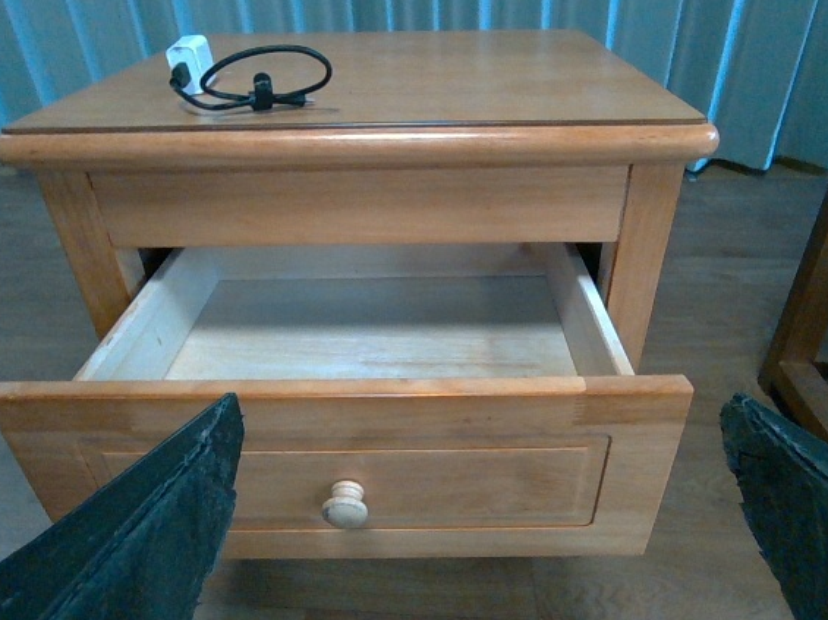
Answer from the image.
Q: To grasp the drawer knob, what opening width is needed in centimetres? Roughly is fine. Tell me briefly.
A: Just about 2 centimeters.
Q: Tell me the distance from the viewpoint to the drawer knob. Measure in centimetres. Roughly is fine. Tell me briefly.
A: I'd say 32 centimeters.
